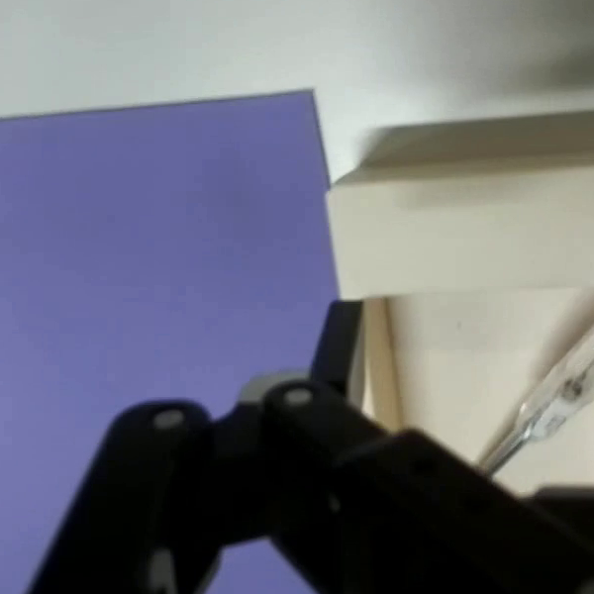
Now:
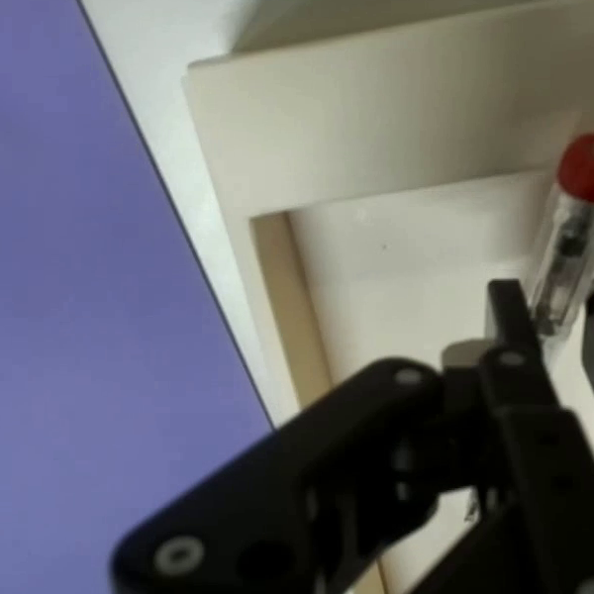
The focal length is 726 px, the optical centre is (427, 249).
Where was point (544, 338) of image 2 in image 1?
moved
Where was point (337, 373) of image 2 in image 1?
[402, 415]
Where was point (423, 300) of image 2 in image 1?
[483, 370]
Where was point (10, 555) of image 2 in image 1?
hidden
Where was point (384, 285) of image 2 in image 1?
[455, 354]
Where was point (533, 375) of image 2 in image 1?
on the gripper
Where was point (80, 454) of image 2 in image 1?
hidden
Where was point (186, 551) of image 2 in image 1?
on the gripper
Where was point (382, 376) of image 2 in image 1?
on the gripper
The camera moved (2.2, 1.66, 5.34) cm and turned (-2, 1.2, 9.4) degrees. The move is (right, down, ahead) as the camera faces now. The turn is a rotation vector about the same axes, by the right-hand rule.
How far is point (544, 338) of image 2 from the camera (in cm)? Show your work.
In image 1: it moved, so can't triangulate
Estimated depth ≈ 16.9 cm
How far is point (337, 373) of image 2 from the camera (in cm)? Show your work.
In image 1: (402, 415)
Lens distortion: small
Without the rotation = (402, 415) rotated by (2, -1.2, -9.4) degrees = (412, 392)
Disparity in x = 412 - 337 = 75 px
Pixels from centre = 412 - 427 = -15 px
Depth = (focal length × move right - pixels from centre × move ahead) / disparity = (726 × 2.2 - (-15) × 5.34) / 75 = (1597.2 - (-80.1)) / 75 = 1677.3 / 75 = 22.4 cm
